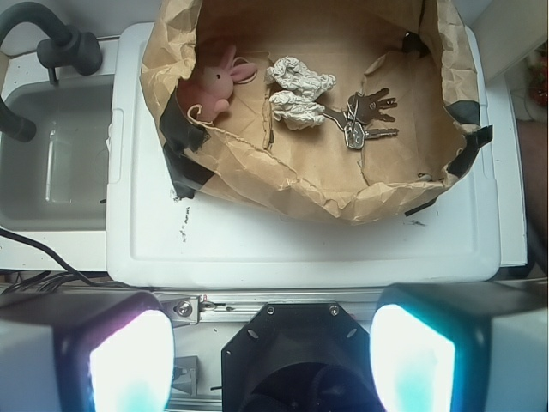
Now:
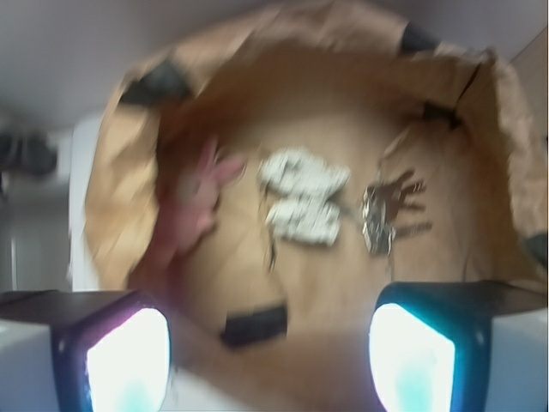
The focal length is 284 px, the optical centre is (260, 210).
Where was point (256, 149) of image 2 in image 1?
[265, 61]
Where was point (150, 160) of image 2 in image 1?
[193, 30]
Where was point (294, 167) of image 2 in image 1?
[293, 71]
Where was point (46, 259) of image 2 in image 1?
[88, 136]
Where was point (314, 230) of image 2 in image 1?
[304, 114]
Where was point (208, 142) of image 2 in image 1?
[229, 49]
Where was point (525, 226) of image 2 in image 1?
[449, 98]
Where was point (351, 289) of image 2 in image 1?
[328, 174]
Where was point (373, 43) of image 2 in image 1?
out of view
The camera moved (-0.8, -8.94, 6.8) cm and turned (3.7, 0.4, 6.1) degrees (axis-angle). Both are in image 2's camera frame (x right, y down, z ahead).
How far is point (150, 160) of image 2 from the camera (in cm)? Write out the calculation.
Match in image 1: (193, 30)
Lens distortion: too large to triangulate
Depth by eye ≈ 14.3 cm
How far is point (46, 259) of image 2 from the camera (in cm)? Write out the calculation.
Match in image 1: (88, 136)
Lens distortion: too large to triangulate
Depth by eye ≈ 25.1 cm
